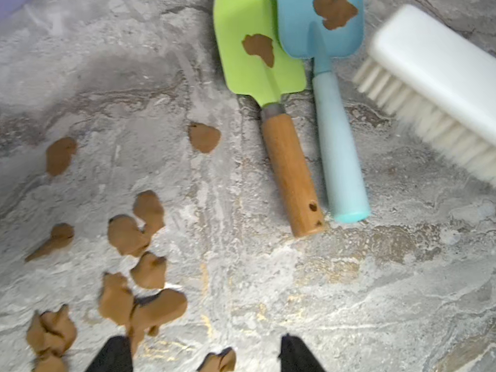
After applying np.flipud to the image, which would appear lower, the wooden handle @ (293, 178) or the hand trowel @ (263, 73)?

the hand trowel

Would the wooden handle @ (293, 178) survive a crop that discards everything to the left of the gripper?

yes

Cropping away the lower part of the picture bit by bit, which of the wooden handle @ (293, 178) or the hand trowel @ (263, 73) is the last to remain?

the hand trowel

